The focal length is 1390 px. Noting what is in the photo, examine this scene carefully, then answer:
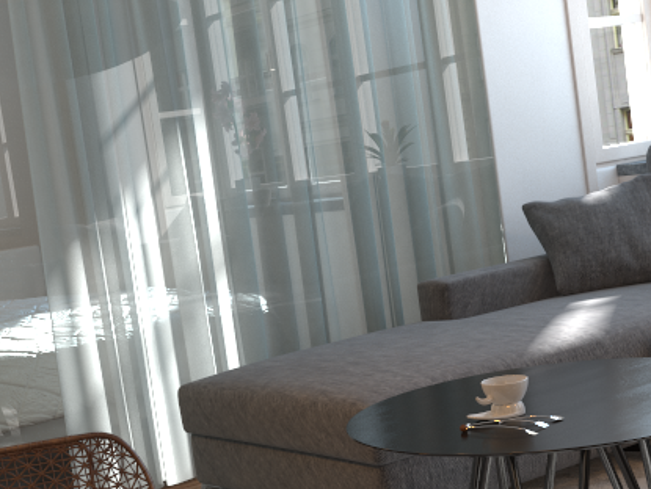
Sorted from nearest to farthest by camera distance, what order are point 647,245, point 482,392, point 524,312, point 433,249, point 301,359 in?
point 482,392
point 301,359
point 524,312
point 647,245
point 433,249

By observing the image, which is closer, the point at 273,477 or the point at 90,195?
the point at 273,477

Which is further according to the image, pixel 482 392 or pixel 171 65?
pixel 171 65

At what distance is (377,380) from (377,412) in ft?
2.20

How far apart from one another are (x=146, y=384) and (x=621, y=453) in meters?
2.00

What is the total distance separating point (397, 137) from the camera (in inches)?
192

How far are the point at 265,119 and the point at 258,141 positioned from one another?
8cm

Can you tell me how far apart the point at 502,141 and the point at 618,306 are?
114cm

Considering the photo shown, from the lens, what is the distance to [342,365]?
382 cm

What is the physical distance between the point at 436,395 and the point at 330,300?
171 cm

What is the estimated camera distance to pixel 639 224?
4718mm

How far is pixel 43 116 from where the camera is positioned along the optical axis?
4.11 metres

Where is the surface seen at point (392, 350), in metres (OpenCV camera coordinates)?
(0.19, 0.30, 3.93)

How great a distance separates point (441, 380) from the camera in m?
3.51

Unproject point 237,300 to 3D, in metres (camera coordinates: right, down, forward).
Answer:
(-0.28, 0.18, 4.48)

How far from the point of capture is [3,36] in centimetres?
405

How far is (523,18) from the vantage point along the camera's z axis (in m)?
5.23

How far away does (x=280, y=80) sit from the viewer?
15.1ft

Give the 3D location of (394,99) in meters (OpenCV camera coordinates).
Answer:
(0.24, -0.50, 4.87)

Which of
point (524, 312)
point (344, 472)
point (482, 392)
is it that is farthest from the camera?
point (524, 312)

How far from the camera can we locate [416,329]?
14.1ft

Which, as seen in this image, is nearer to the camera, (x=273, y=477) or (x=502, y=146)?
(x=273, y=477)

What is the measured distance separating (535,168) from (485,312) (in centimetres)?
87
